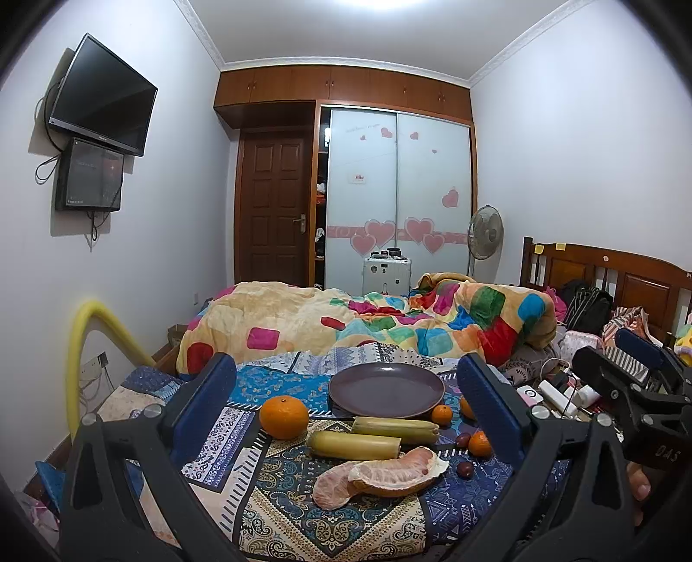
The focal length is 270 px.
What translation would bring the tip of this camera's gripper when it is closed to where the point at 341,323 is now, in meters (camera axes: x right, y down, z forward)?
(-0.020, 0.115, 0.752)

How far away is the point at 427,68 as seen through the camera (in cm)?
193.7

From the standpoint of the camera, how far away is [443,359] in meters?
0.69

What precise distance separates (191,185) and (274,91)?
1.15 meters

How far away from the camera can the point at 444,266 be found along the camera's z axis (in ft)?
7.65

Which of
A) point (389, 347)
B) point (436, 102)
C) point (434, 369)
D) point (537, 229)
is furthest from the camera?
point (436, 102)

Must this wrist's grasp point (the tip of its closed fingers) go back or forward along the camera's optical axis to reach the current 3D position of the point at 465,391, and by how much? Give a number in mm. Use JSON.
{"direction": "back", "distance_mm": 32}

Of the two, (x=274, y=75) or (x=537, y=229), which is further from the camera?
(x=274, y=75)

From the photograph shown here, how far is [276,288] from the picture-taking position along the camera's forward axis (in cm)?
108.9

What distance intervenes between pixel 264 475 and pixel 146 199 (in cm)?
164.0

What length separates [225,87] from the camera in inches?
73.87

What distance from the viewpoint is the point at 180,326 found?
5.438 ft

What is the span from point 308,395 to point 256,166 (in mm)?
2808

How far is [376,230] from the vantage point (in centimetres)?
227.3

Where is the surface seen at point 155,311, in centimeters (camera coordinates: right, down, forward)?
(-122.6, 20.7, 137.3)

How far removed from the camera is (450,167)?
7.240 ft

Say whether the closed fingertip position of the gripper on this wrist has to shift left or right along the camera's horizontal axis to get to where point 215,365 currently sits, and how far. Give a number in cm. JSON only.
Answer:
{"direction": "left", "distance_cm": 5.2}

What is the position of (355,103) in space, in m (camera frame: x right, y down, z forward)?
(0.078, -1.572, 2.021)

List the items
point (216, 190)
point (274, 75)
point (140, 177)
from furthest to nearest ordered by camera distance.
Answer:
point (216, 190) > point (274, 75) > point (140, 177)

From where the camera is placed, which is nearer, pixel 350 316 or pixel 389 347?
pixel 389 347

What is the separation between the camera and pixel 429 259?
2319mm

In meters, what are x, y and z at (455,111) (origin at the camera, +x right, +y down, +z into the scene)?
(1.076, -1.660, 2.094)

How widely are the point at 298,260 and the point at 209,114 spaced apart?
1792 mm

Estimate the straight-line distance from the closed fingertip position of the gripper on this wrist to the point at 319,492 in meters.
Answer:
0.20

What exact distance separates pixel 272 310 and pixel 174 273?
126.7 cm

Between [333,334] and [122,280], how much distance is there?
119.1 cm

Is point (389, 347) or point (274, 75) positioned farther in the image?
point (274, 75)
